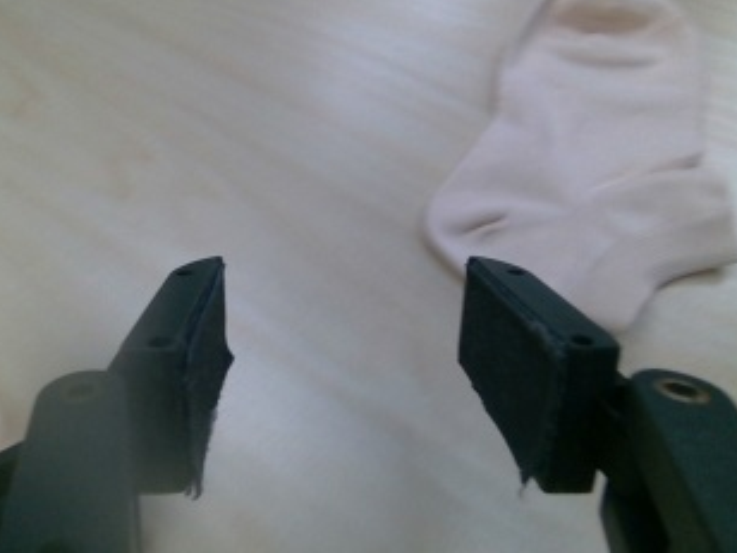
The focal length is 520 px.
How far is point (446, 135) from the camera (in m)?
0.21
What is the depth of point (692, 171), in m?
0.20
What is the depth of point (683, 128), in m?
0.21
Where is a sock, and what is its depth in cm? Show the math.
Position in the image: (582, 197)
Edge pixels: (498, 101), (732, 220)
Apparent span = sqrt((732 - 498)^2 + (220 - 101)^2) = 263 px
Physical span: about 9.7 cm
Depth = focal length * physical span / apparent span = 520 * 9.7 / 263 = 19.2 cm
